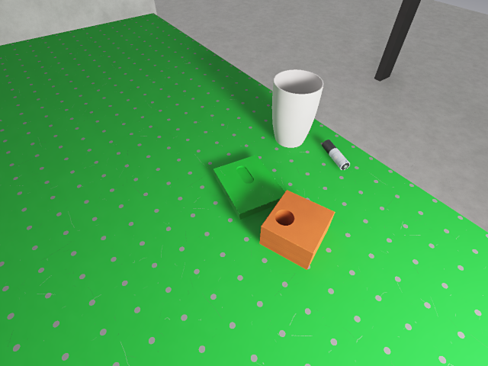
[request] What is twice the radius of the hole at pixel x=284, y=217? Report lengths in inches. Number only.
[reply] 1.0
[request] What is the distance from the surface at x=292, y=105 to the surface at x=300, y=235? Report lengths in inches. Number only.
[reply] 8.5
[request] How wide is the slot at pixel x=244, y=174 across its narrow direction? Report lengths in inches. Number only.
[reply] 0.7
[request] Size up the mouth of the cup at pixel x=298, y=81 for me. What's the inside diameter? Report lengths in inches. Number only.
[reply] 3.1
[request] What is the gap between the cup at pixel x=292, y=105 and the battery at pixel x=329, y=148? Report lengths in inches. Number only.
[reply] 1.3
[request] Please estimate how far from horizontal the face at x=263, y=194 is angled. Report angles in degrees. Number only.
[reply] 0
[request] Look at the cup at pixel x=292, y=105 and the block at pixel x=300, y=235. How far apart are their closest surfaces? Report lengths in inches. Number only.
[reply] 5.4
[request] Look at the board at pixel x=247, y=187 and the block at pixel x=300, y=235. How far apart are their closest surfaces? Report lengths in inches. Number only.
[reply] 0.4
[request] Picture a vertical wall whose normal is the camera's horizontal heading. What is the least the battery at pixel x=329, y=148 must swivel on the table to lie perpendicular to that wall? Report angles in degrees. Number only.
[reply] 20
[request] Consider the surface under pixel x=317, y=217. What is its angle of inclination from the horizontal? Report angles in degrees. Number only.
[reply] 0
